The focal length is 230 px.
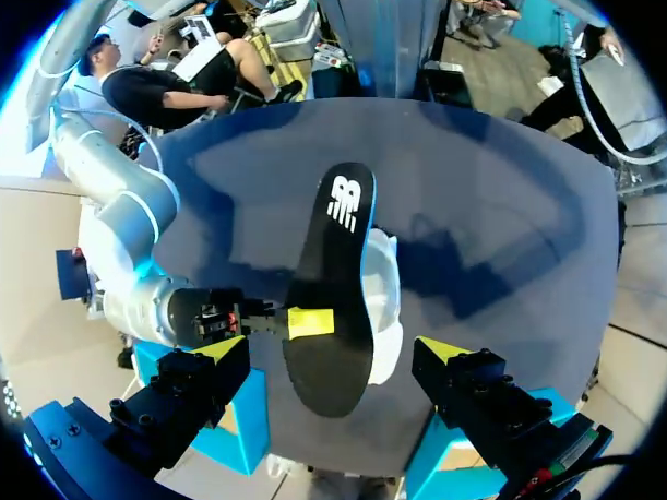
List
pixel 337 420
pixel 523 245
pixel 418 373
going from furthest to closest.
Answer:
pixel 337 420, pixel 523 245, pixel 418 373

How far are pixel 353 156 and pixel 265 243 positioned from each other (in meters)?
0.255

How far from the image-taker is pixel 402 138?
0.414m

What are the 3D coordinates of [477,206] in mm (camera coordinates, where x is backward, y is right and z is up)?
(-384, 282, 85)

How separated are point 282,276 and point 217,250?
0.598ft

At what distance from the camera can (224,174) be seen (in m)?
0.502

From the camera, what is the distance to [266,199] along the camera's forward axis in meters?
0.475

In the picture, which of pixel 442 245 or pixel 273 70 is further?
pixel 273 70

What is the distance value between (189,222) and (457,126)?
2.256 feet

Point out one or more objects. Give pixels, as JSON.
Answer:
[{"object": "insole", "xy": [337, 260]}]

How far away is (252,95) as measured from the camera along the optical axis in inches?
48.76

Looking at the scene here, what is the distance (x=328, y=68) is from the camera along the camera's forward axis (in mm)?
870

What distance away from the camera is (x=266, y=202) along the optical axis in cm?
47.5

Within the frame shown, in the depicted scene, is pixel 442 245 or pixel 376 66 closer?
pixel 442 245

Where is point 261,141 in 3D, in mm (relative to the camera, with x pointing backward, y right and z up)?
(-480, -168, 255)

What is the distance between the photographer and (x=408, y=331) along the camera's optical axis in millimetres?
413

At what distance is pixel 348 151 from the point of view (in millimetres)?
438

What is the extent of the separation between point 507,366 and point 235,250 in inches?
26.73
